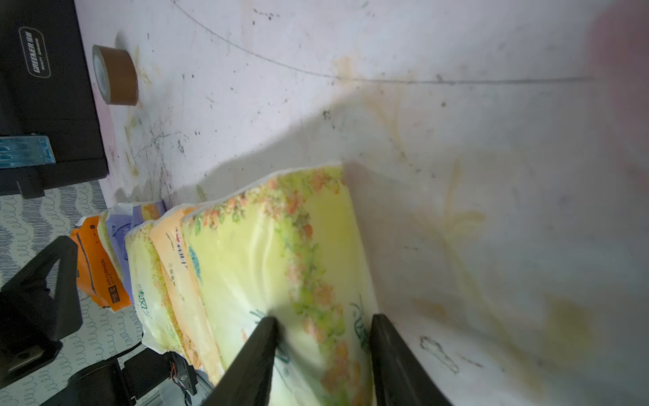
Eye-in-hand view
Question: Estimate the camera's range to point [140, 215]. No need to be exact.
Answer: 10 inches

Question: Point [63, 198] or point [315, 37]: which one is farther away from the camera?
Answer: point [63, 198]

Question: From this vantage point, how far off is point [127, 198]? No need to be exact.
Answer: 16 inches

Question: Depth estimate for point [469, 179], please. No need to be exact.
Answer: 3 inches

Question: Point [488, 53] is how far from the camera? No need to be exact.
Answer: 3 inches

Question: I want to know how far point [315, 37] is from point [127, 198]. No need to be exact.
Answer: 18 inches

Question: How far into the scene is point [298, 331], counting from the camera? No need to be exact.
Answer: 3 inches

